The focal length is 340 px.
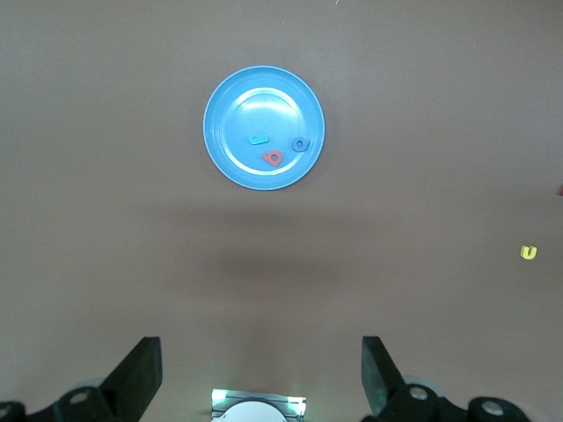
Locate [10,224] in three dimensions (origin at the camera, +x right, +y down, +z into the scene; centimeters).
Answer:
(-49.7, 1.8, 61.5)

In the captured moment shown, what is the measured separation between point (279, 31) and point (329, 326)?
1.750ft

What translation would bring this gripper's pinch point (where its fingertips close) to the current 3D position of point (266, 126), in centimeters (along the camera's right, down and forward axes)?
(-1.8, -21.0, 40.5)

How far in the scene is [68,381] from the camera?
2.279 ft

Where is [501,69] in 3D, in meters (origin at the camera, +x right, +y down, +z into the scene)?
(0.357, -0.238, 0.554)

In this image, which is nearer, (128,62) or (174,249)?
(128,62)

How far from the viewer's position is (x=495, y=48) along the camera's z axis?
546 mm

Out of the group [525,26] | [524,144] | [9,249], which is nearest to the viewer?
[525,26]

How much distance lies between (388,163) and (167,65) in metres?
0.403

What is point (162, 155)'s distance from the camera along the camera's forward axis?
585 millimetres

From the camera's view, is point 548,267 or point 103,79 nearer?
point 103,79

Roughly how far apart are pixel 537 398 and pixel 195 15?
978 millimetres

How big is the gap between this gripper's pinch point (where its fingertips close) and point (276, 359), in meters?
0.563

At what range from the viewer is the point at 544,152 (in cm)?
58.6

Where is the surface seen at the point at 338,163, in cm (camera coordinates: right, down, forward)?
(9.3, -9.0, 59.0)

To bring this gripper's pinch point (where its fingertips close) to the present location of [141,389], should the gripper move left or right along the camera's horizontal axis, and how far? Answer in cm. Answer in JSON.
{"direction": "left", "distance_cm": 4.4}

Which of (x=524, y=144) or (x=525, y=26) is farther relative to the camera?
(x=524, y=144)

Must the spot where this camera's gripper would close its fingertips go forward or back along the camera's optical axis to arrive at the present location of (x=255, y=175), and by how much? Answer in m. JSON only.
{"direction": "forward", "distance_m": 0.418}

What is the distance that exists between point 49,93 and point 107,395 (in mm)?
618

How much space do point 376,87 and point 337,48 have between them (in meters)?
0.089

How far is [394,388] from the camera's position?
0.369 ft

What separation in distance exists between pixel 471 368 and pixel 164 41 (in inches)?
32.89

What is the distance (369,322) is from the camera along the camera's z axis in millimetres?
660

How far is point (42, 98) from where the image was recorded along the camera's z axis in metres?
0.564

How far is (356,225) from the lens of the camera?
2.018 ft

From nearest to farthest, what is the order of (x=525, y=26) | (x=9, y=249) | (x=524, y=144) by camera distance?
1. (x=525, y=26)
2. (x=524, y=144)
3. (x=9, y=249)

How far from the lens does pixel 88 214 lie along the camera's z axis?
0.610 m
